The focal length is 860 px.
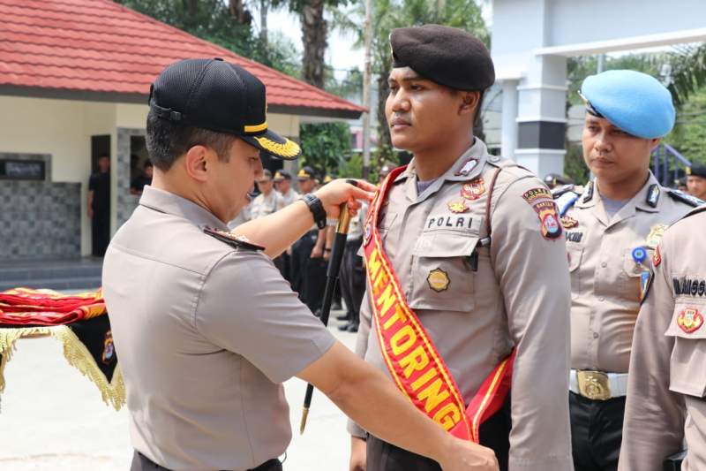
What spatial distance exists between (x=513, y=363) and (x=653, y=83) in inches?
46.6

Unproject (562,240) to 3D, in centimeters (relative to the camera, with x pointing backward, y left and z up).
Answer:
(-216, -53, -1)

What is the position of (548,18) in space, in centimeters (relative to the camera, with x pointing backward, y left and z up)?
(-1186, -270, 300)

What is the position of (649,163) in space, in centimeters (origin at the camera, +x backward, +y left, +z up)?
(-289, -100, 24)

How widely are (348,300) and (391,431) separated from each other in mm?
7780

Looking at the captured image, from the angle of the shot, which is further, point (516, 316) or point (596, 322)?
point (596, 322)

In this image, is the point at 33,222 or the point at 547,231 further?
the point at 33,222

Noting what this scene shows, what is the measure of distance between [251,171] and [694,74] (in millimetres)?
14412

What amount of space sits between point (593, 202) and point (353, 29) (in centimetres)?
2372

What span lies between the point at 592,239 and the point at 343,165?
59.0 ft

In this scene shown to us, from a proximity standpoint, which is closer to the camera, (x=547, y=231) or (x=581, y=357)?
(x=547, y=231)

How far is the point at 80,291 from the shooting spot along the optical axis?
1148cm

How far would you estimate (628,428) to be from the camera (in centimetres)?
225

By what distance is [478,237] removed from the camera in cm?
218

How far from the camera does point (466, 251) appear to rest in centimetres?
216

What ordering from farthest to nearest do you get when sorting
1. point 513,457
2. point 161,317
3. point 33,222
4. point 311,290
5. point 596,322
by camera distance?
point 33,222 > point 311,290 > point 596,322 > point 513,457 > point 161,317

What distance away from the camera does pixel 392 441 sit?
6.01 ft

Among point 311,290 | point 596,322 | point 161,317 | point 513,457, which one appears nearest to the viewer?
point 161,317

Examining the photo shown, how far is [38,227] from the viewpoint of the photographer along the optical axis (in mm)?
12883

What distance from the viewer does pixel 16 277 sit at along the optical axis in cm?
1116

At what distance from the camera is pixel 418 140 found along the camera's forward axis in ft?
7.64

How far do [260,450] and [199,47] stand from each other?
13255mm

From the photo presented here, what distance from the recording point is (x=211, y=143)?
1.80 m
